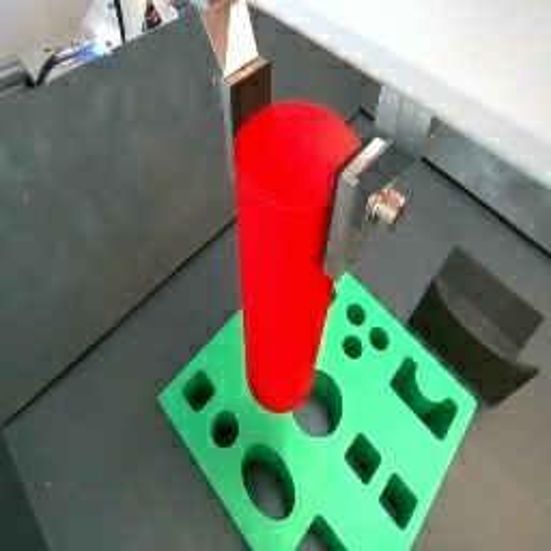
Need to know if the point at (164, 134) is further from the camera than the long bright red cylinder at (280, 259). yep
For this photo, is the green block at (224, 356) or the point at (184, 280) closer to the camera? the green block at (224, 356)
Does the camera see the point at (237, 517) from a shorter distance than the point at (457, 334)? yep
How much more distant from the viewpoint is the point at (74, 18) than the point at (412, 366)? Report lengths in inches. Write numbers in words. fourteen inches
